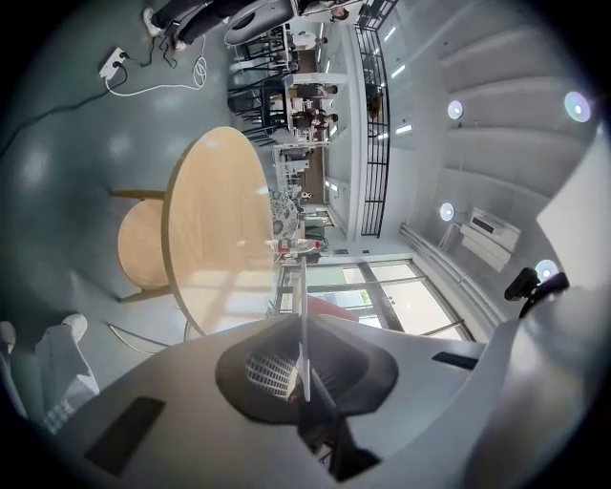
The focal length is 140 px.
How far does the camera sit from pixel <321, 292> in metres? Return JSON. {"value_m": 3.27}
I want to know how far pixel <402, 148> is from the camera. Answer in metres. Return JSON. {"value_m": 3.41}
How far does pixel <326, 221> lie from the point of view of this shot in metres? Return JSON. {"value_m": 5.75}
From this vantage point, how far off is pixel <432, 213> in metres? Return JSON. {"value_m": 3.72}
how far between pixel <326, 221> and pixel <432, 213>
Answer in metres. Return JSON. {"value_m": 3.86}
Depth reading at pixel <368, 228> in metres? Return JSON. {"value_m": 4.61}
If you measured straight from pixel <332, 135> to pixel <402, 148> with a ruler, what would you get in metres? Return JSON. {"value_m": 2.43}
